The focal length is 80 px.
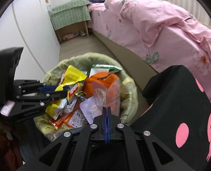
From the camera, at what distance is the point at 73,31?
1389 millimetres

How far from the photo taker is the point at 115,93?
129 mm

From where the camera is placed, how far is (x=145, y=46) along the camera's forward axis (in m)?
0.409

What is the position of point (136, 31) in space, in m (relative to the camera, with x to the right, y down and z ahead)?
(0.191, -0.335, 0.423)

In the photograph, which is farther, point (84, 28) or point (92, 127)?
point (84, 28)

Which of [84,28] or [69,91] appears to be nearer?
[69,91]

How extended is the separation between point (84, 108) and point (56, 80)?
0.347 feet

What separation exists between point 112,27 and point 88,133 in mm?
849

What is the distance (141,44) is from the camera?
1.444 feet

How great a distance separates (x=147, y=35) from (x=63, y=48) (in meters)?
1.399

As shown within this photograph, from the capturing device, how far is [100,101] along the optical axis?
13.9cm

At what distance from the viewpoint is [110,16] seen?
595 millimetres

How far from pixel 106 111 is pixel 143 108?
52.1cm

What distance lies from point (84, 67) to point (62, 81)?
7.0cm

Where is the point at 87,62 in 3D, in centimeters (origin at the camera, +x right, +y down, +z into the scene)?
(-4.6, -6.0, 20.9)

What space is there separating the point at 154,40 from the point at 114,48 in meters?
0.583

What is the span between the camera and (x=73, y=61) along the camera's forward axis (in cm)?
20.5

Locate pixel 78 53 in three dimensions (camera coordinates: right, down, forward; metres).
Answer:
(-0.374, -0.447, 1.088)

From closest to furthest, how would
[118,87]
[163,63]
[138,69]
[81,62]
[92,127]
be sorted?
[92,127] < [118,87] < [81,62] < [163,63] < [138,69]

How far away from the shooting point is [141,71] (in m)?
0.556

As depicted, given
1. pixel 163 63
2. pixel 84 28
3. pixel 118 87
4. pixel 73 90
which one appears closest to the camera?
pixel 118 87

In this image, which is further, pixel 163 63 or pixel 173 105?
pixel 163 63

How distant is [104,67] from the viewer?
0.180 meters
